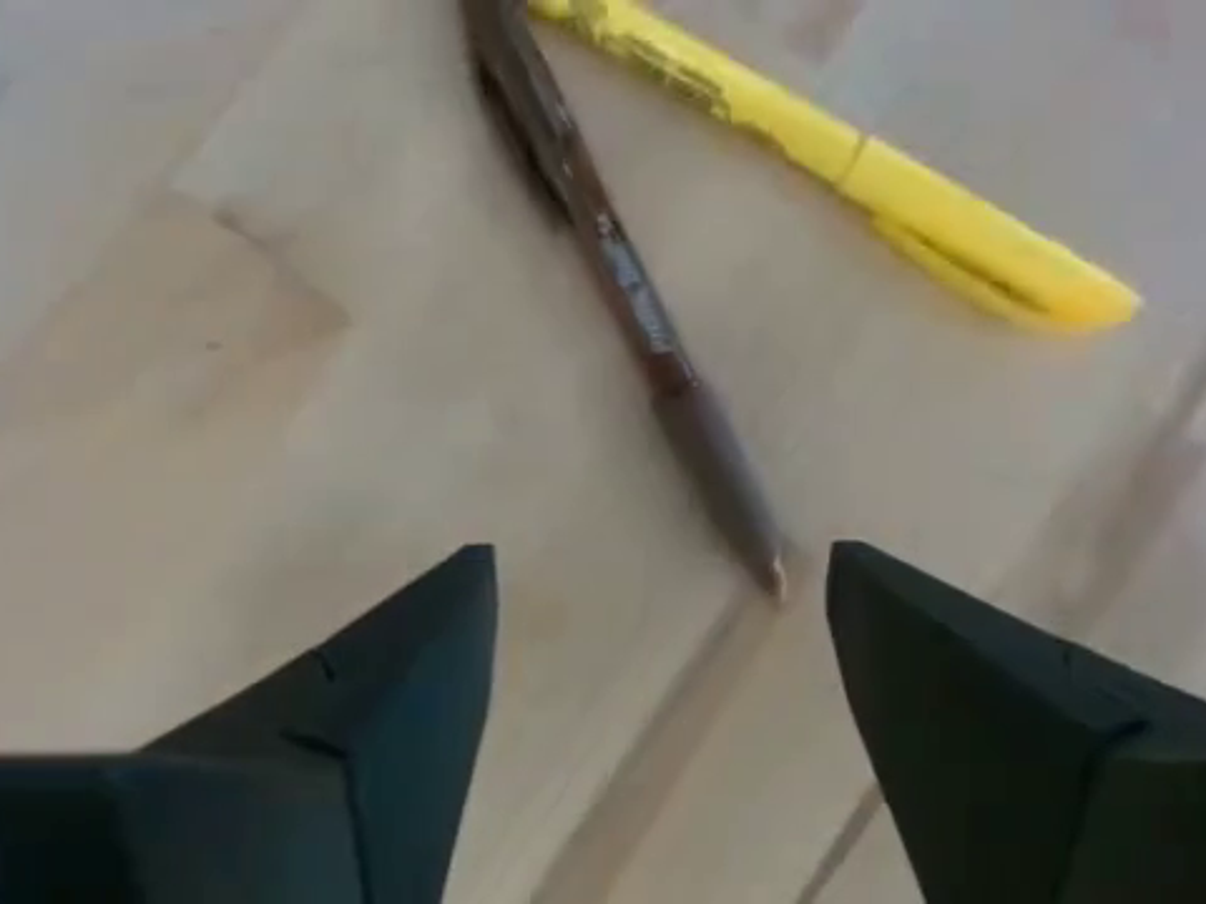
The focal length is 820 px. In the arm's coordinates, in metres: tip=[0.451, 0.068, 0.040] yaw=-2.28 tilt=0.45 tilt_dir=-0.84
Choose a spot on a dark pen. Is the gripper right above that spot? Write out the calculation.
Dark pen: pixel (621, 277)
Going straight down, the gripper lands at: (649, 573)
Gap right in the picture ~ -0.006 m
Gap up in the picture ~ 0.056 m
Picture right, in the arm's axes = (cos(yaw), sin(yaw)) = (cos(-2.28), sin(-2.28)) = (-0.651, -0.759)
Picture up, in the arm's axes = (-sin(yaw), cos(yaw)) = (0.759, -0.651)
Move = gap right * picture right + gap up * picture up = -0.006 * (-0.651, -0.759) + 0.056 * (0.759, -0.651) = (0.046, -0.032) m
New position = tip + move = (0.451, 0.068) + (0.046, -0.032) = (0.497, 0.036) m
Distance to move = sqrt(0.046**2 + (-0.032)**2) = 0.056 m
Lined up (within 0.02 m)? 0.056 >= 0.02, so no
